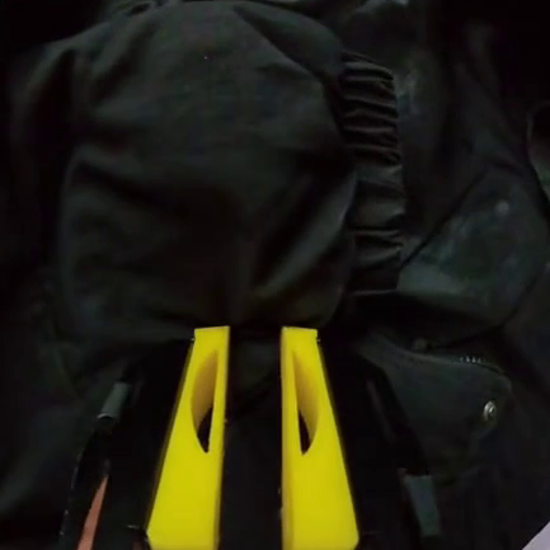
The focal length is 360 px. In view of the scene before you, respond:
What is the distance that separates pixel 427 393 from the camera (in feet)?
0.534

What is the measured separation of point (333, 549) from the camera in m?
0.054

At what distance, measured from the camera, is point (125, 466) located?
0.066 meters

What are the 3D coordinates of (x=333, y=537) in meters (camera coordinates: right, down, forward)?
(0.013, 0.050, 0.056)

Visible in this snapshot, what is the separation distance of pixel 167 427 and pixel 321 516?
41 millimetres

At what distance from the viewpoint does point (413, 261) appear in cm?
17.5

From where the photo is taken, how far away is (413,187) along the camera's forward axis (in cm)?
17.4

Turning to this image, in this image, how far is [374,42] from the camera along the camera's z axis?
6.79 inches

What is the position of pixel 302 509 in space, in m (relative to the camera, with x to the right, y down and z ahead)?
(0.007, 0.047, 0.062)

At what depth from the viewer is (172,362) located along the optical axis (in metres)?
0.099

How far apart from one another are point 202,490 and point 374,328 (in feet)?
0.414

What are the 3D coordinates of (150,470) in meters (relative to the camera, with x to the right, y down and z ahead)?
(-0.027, 0.042, 0.066)

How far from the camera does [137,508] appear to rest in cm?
5.8

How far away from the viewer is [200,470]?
0.068 m
